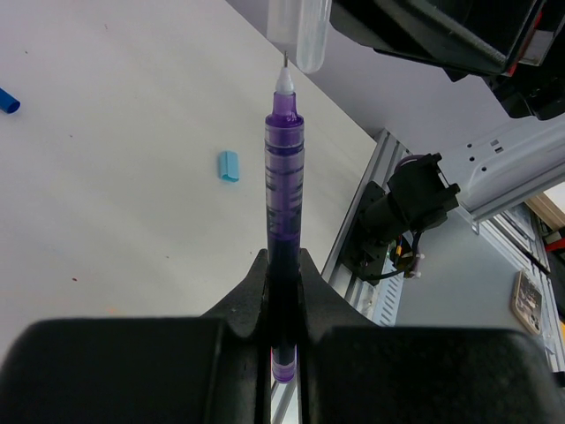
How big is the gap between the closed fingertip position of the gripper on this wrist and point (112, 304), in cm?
21.9

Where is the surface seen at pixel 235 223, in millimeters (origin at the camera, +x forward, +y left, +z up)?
(413, 62, -12)

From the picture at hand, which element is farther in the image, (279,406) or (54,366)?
(279,406)

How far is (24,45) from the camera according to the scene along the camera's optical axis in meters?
0.371

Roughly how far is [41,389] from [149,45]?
543mm

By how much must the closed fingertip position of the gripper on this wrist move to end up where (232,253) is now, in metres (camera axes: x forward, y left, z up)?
(0.242, 0.060, -0.027)

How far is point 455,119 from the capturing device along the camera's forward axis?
70.2 cm

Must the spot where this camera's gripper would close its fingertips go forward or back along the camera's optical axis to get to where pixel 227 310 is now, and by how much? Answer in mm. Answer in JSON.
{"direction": "back", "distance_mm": 62}

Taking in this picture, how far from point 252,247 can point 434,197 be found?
0.770ft

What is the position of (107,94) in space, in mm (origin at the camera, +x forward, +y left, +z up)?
(400, 210, 139)

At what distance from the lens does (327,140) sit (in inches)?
24.08

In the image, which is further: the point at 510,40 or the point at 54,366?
the point at 510,40

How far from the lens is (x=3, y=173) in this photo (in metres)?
0.299

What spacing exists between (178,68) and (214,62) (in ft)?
0.241

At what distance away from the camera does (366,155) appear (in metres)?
0.666

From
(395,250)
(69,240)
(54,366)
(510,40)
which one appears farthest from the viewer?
(395,250)

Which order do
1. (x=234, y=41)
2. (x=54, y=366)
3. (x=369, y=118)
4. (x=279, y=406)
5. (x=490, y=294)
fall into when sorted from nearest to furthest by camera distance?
1. (x=54, y=366)
2. (x=279, y=406)
3. (x=234, y=41)
4. (x=490, y=294)
5. (x=369, y=118)

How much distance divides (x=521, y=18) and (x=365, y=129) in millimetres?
699

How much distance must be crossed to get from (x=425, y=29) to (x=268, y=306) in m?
0.091

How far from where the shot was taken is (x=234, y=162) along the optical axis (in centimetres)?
44.0

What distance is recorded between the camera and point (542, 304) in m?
0.753

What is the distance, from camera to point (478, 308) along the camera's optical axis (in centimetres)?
61.9

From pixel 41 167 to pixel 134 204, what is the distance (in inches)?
3.44

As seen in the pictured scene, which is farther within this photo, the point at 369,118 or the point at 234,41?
the point at 369,118

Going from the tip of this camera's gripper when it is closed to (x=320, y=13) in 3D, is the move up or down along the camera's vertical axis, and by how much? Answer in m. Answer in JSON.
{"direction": "up", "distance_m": 0.060}

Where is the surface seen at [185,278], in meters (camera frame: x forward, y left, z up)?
(0.346, 0.102, -0.065)

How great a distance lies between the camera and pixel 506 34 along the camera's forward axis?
0.104 m
